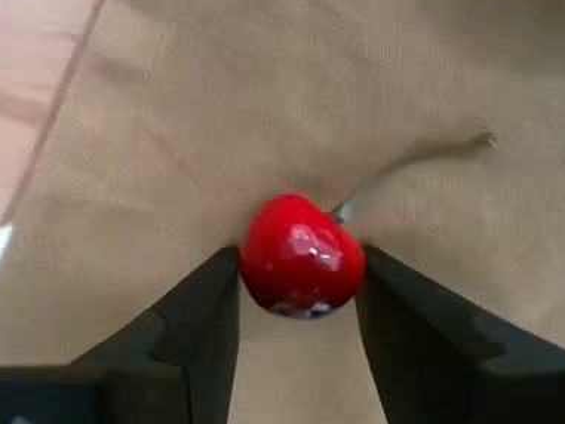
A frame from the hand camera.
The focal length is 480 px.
Question: If I'm looking through this camera, how far away is the thin stem?
Answer: 9.7 cm.

Question: In the wrist camera's image, what's the vertical gap between the red cherry and the gripper's pointing direction?
Answer: Up 0.9 cm.

Question: how much sideways and how much vertical for the gripper to target the thin stem
Answer: Right 2.0 cm; up 2.6 cm.

